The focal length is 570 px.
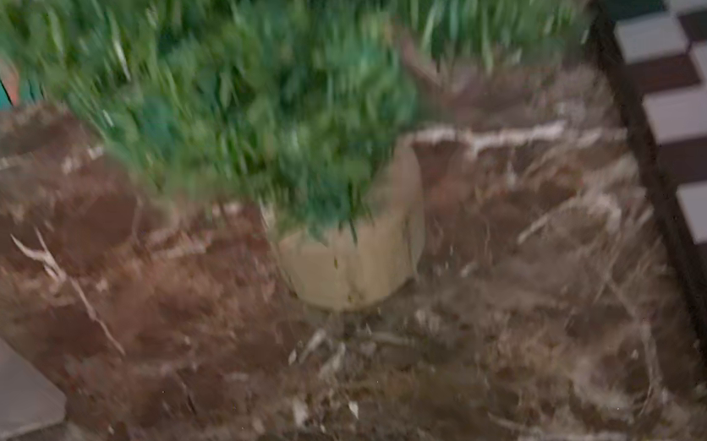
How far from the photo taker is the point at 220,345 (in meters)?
0.34

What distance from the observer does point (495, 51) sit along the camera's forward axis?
0.633 ft

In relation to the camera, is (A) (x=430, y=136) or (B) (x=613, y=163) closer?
(B) (x=613, y=163)

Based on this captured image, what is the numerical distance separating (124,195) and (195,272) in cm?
10.9

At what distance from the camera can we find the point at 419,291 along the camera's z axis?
0.34 meters

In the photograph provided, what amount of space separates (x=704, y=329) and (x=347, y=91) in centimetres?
22.8

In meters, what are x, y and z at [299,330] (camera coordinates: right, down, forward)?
(-0.034, 0.064, 0.340)

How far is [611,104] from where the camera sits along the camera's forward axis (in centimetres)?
40.8

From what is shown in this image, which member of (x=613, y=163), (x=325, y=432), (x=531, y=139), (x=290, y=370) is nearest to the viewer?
(x=325, y=432)

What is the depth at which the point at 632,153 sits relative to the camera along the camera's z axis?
37.9 cm

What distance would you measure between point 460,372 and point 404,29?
0.618ft

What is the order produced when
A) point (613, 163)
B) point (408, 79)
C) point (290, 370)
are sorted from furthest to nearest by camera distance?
point (613, 163) → point (290, 370) → point (408, 79)

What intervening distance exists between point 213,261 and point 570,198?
22.7cm

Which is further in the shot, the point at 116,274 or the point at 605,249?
the point at 116,274

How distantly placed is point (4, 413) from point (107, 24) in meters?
0.25

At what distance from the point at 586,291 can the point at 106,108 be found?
0.26 meters

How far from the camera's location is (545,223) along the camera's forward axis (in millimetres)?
360

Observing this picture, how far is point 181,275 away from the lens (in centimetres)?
38.3

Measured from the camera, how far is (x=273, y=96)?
0.17 metres

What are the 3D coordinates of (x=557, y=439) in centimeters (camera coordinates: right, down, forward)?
(9.8, 10.1, 27.8)

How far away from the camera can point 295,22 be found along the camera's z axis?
17.1cm

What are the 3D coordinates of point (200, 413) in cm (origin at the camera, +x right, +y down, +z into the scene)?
(-9.1, 10.7, 31.5)

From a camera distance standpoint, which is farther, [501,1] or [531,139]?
[531,139]
